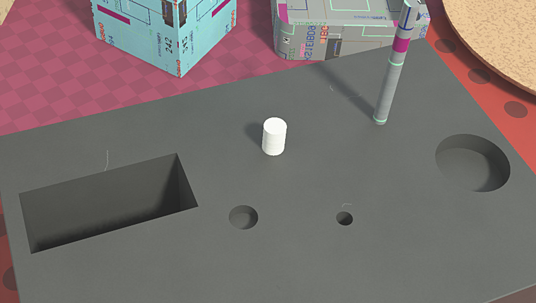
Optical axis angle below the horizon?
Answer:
approximately 50°
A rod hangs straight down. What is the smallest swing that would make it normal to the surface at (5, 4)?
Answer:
approximately 90°
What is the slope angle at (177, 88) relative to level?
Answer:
approximately 0°
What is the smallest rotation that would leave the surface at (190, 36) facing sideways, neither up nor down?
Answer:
approximately 0°
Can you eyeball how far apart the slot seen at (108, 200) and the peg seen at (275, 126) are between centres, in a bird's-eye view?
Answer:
approximately 7.2 cm
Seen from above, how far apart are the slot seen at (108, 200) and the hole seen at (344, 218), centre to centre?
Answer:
approximately 9.3 cm
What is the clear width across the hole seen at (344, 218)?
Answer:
approximately 0.7 cm
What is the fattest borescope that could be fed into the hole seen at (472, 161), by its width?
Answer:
approximately 3.2 cm
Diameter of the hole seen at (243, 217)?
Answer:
approximately 1.2 cm
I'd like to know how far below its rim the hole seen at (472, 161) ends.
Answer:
approximately 1.0 cm
